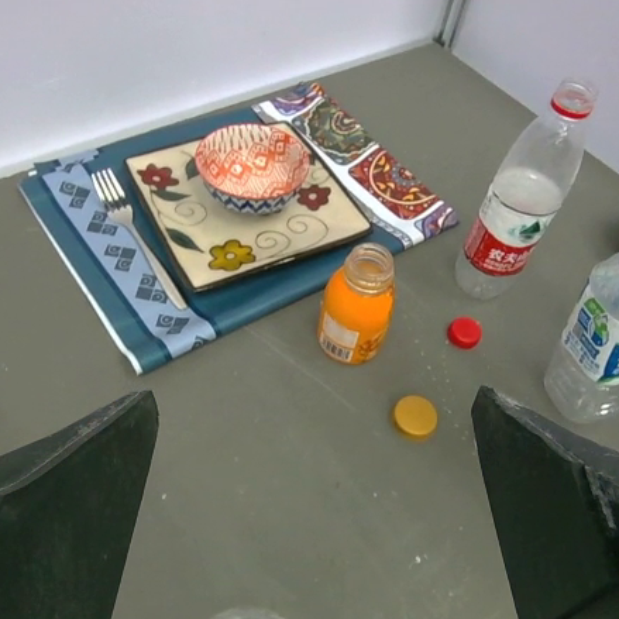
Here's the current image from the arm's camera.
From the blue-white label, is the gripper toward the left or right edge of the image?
Left

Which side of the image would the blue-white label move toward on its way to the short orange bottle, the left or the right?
Left

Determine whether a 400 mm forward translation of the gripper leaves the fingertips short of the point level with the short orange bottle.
No

